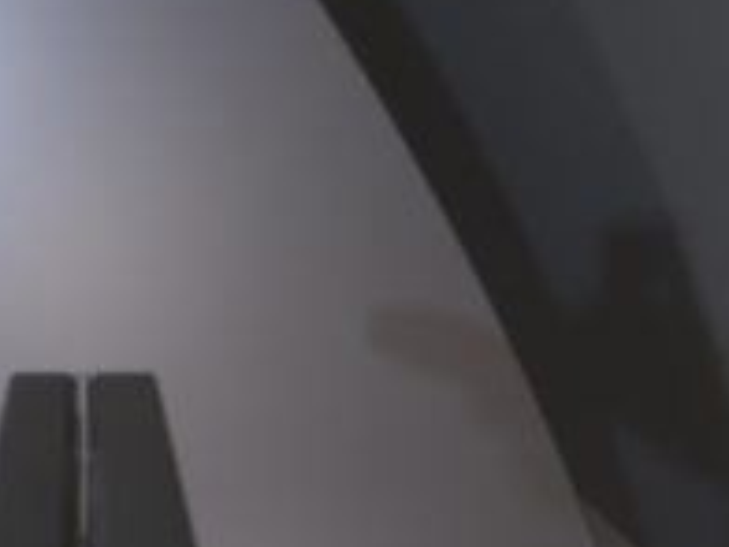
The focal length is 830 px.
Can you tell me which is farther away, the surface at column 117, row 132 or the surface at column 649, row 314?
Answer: the surface at column 649, row 314
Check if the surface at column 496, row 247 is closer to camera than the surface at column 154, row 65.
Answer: no
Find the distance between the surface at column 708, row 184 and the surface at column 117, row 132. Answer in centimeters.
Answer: about 41.8 cm
